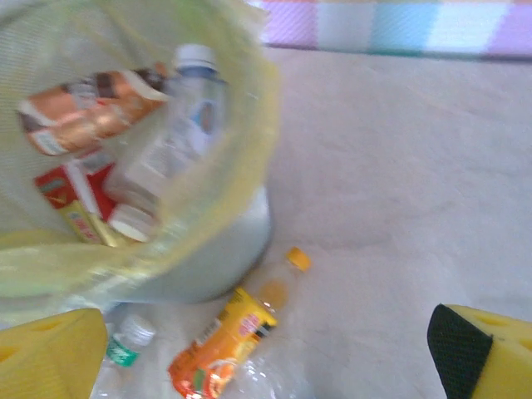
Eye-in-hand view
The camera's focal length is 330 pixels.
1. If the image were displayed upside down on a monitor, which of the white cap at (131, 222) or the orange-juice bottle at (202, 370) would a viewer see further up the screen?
the orange-juice bottle
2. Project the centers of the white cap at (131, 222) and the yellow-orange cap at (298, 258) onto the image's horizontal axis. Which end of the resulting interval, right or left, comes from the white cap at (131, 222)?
left
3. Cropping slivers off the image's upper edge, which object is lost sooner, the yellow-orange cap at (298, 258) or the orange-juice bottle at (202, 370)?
the yellow-orange cap
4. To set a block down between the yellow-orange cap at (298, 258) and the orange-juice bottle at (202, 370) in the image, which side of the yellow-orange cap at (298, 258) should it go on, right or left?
left
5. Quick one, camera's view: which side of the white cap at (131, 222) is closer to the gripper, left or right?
right
